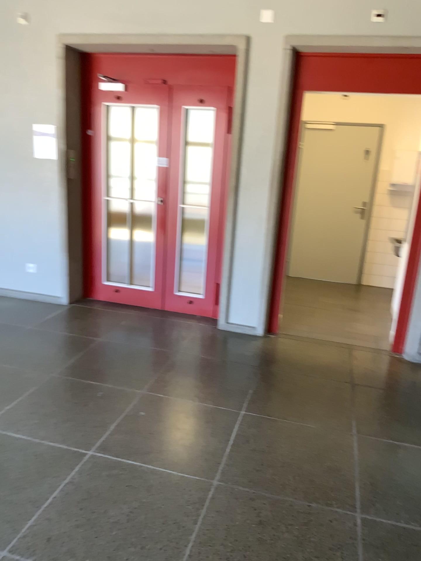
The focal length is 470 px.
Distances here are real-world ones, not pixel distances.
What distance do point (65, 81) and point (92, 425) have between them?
3.10 meters

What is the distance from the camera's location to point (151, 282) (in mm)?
4750

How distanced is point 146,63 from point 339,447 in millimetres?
3536

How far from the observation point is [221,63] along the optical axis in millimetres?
4031

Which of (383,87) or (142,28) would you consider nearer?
(383,87)

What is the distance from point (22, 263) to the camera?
15.6 feet

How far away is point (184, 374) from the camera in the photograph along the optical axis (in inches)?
133

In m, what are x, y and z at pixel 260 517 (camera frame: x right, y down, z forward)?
(0.23, 1.08, 2.08)

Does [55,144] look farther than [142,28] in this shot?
Yes

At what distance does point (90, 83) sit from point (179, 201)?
1385mm

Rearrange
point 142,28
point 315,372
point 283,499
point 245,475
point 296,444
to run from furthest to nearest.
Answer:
point 142,28
point 315,372
point 296,444
point 245,475
point 283,499

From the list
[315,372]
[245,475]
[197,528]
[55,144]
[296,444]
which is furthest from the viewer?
[55,144]

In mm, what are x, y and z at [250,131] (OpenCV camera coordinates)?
(333, -1182, 3883)

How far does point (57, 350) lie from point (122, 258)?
1412mm

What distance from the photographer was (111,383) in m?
3.18

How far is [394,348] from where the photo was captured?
387 cm

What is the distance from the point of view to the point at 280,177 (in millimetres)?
3906

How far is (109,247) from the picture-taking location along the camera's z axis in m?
4.79

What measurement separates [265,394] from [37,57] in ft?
11.7

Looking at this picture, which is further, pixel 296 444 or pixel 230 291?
pixel 230 291

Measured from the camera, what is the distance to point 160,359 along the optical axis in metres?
3.61

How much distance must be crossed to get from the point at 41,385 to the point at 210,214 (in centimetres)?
214

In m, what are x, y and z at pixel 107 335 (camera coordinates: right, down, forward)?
(-0.87, 0.52, 3.99)
